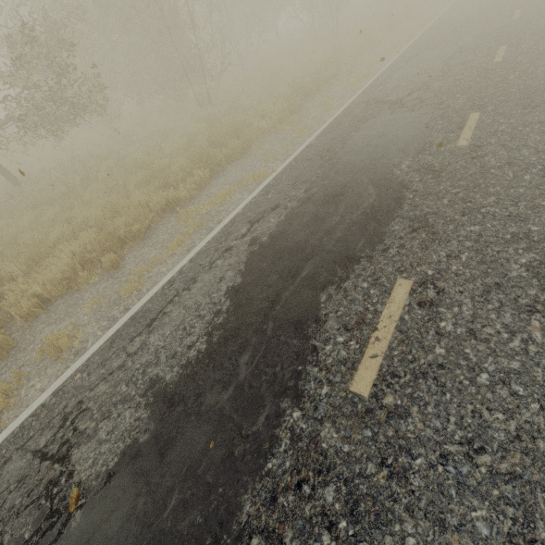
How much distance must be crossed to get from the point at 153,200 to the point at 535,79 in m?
9.04

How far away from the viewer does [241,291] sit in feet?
13.6

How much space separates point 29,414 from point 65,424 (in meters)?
0.75

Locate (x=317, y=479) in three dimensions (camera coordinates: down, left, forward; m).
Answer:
(1.61, -0.35, 2.27)

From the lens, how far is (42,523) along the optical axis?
2678 millimetres

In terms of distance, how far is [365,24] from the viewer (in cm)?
1905

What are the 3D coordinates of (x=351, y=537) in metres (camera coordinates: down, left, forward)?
(1.81, -0.54, 1.98)

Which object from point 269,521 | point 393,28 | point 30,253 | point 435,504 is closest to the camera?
point 435,504

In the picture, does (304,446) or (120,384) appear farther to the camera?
(120,384)

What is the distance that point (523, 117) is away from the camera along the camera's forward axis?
540 cm

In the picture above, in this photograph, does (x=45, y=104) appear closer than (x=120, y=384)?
No

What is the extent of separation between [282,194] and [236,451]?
15.2ft

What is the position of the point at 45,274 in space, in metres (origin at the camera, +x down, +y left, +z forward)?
(0.04, 4.67, 6.20)

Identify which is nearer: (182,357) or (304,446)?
(304,446)

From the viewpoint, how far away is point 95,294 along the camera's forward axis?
5640mm

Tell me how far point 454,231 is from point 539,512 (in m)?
2.91

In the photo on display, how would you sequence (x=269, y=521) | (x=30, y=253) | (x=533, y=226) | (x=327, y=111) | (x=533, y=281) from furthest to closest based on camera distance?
1. (x=327, y=111)
2. (x=30, y=253)
3. (x=533, y=226)
4. (x=533, y=281)
5. (x=269, y=521)

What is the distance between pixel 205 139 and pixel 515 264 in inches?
364

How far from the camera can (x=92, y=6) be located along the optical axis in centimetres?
1396

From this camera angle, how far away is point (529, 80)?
6.44m

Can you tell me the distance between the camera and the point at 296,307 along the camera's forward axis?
3623 mm

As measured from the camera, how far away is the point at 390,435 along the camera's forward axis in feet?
7.70

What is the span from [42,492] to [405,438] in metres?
3.45
